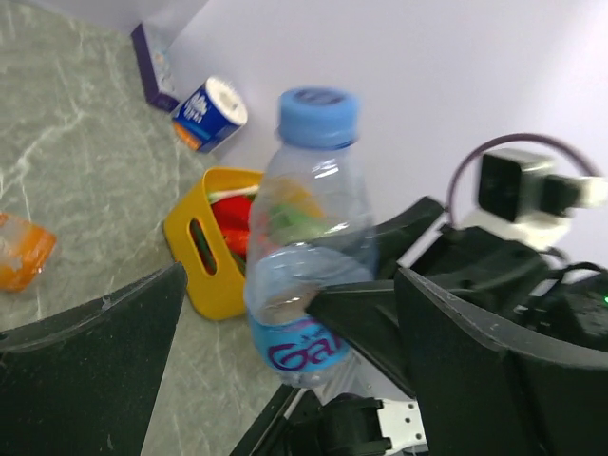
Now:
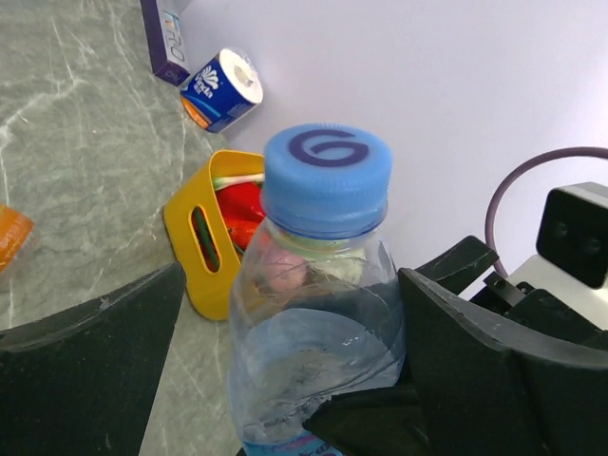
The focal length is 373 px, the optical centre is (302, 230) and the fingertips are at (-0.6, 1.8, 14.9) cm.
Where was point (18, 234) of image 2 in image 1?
[46, 245]
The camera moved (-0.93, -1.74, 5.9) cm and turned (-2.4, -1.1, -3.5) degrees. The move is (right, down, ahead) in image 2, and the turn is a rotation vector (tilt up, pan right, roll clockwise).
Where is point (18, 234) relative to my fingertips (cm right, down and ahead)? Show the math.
Same point in image 1: (46, 245)
Lens distortion: small
Without the rotation = (46, 245) rotated by (2.4, 1.1, 3.5) degrees = (56, 214)
Disparity in x = 56 - 18 = 38 px
Pixels from centre = 56 - 302 = -246 px
Depth = (focal length * move right - pixels from centre * move ahead) / disparity = (373 * (-0.93) - (-246) * 5.9) / 38 = (-346.89 - (-1451.4)) / 38 = 1104.51 / 38 = 29.1 cm
Right of the camera ≈ -22.5 cm
Down from the camera ≈ 0.3 cm
Offset = (right, down, depth) - fingertips = (-22.5, 0.3, 29.1) - (-0.6, 1.8, 14.9) = (-21.9, -1.5, 14.2) cm
Would the fingertips close on that exact spot? no
